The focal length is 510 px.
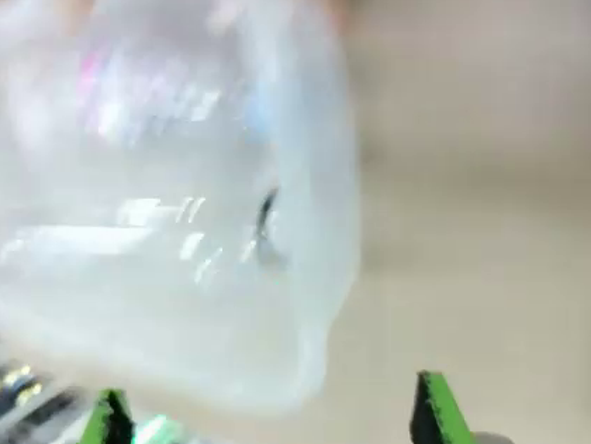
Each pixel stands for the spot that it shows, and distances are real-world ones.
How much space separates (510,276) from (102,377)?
1.719 feet

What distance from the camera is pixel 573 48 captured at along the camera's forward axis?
0.245 metres

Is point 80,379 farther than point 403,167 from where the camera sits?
Yes

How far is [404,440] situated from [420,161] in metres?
0.240

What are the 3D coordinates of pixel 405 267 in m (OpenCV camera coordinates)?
(0.076, 0.030, 0.345)

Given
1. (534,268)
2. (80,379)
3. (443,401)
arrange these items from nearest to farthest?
(443,401) → (534,268) → (80,379)

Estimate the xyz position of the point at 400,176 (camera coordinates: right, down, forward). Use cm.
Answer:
(6.8, -3.0, 32.5)

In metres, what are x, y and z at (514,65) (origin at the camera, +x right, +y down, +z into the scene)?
(0.125, -0.091, 0.266)

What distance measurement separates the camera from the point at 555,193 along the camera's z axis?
0.278m

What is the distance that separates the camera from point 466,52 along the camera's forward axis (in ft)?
0.908

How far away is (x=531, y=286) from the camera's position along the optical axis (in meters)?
0.304

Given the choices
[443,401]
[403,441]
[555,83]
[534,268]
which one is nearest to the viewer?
[443,401]

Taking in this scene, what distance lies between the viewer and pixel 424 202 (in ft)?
1.058

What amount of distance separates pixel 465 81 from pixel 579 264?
0.428 ft

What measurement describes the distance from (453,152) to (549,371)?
0.164 m

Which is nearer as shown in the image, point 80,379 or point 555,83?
point 555,83

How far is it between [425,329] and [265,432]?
0.227m

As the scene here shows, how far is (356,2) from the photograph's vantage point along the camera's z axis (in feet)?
0.974

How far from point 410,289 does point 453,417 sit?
24.2 centimetres

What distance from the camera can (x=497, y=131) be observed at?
28.4 cm

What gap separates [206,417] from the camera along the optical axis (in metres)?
0.530

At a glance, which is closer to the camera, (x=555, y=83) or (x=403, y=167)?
(x=555, y=83)

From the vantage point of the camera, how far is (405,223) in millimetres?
334
